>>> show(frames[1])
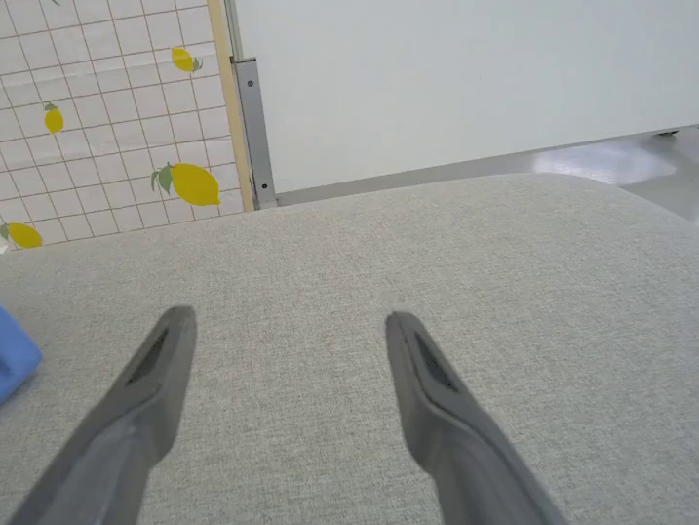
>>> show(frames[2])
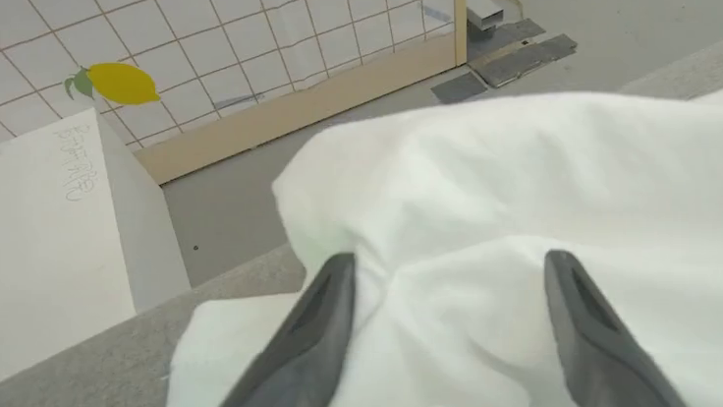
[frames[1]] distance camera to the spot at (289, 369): 0.230 metres
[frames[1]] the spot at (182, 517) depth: 0.165 metres
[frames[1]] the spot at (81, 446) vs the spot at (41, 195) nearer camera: the spot at (81, 446)
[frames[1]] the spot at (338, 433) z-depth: 0.199 metres
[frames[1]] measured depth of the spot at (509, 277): 0.304 metres
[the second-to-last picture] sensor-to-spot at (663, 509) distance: 0.183 metres
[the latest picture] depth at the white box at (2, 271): 0.452 metres
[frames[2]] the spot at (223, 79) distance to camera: 0.606 metres
